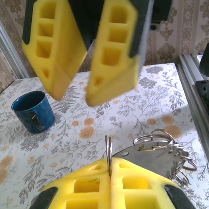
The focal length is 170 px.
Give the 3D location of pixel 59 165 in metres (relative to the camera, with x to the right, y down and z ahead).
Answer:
(-0.097, 0.132, 0.366)

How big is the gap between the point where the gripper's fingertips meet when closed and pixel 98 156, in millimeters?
282

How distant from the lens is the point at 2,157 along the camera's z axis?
420 millimetres

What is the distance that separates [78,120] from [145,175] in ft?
1.350

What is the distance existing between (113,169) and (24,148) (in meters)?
0.418

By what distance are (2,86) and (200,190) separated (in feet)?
2.617

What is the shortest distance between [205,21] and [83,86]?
480 mm

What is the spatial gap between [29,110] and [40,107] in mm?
25

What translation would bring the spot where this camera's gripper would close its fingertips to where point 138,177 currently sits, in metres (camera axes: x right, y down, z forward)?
(0.011, -0.004, -0.022)

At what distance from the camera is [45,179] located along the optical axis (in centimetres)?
34.6

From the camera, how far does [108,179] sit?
6.9 centimetres

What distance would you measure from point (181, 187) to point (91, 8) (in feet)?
0.965

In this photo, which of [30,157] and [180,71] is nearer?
[30,157]

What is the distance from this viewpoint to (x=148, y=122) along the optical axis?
41.3 cm

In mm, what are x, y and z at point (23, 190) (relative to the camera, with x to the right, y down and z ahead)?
(-160, 171, 336)

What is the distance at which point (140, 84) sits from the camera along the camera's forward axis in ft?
1.813

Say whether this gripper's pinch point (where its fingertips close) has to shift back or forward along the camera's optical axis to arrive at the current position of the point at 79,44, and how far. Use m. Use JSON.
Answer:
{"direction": "forward", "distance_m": 0.035}

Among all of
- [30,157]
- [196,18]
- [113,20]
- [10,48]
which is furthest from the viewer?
[10,48]

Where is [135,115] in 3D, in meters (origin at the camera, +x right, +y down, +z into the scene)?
(0.082, 0.028, 0.443)

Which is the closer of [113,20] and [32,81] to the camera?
[113,20]

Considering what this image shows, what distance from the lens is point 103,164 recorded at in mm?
83

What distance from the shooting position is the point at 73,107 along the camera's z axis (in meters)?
0.527

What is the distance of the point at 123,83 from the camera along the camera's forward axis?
0.335ft

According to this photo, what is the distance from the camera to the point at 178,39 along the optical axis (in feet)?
2.037

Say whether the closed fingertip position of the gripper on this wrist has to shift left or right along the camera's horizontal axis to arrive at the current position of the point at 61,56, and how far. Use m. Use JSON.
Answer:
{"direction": "left", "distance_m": 0.030}

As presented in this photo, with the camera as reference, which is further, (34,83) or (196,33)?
(34,83)

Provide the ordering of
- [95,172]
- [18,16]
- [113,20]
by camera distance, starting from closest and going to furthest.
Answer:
[95,172]
[113,20]
[18,16]
